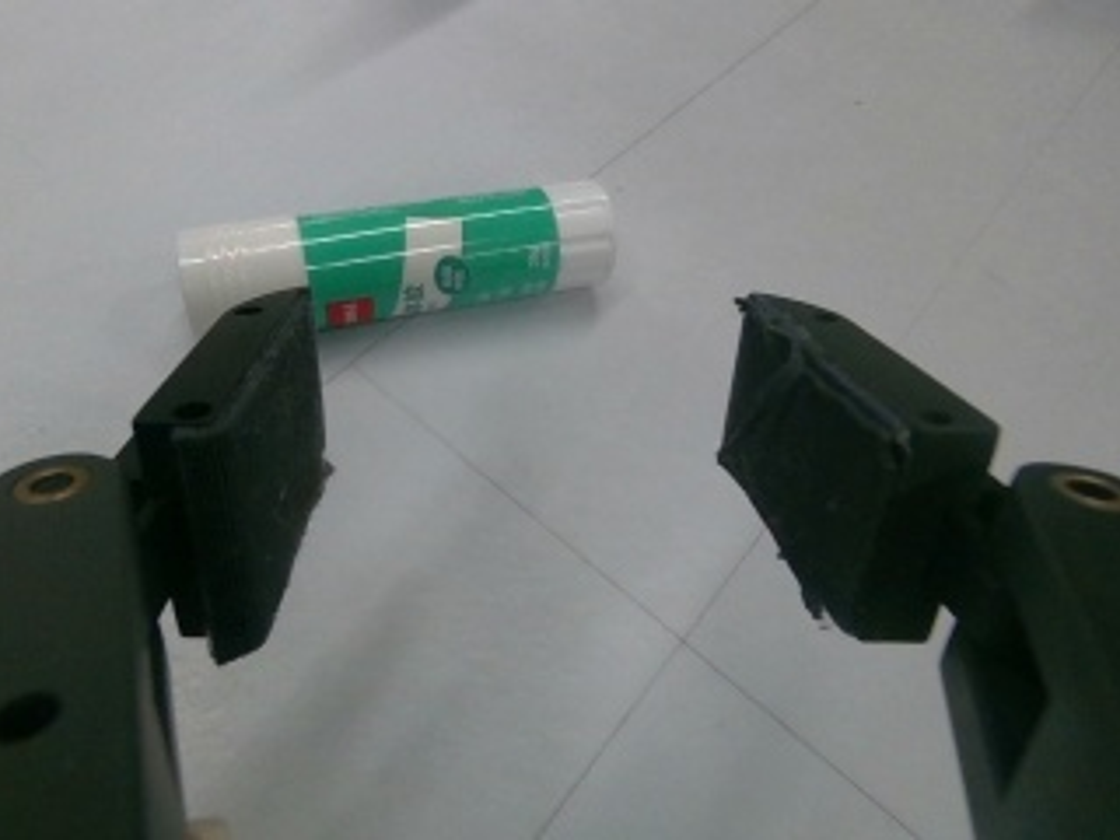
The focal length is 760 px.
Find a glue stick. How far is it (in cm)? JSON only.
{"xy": [393, 257], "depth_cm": 16.3}
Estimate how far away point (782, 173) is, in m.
0.221
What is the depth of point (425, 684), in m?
0.138
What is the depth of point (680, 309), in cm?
19.0
